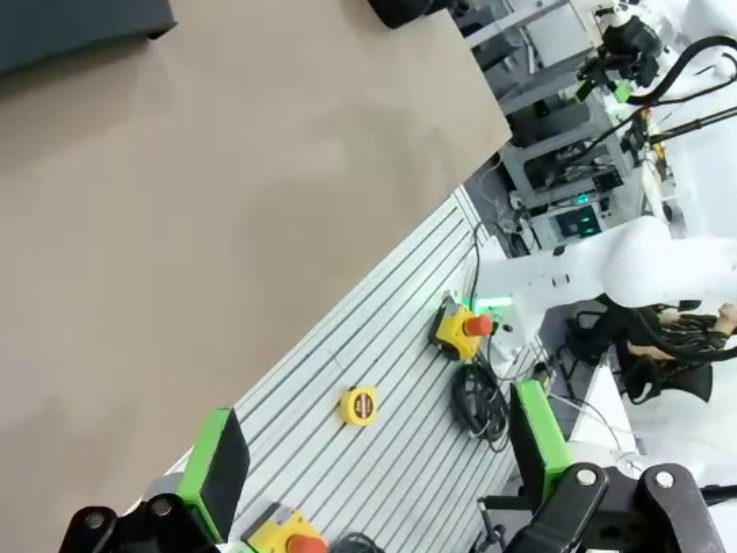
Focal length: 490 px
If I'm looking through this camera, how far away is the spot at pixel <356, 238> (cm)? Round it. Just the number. 62
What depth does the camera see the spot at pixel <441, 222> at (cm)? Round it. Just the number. 99
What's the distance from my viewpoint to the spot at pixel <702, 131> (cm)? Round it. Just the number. 240
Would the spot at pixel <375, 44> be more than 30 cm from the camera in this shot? yes
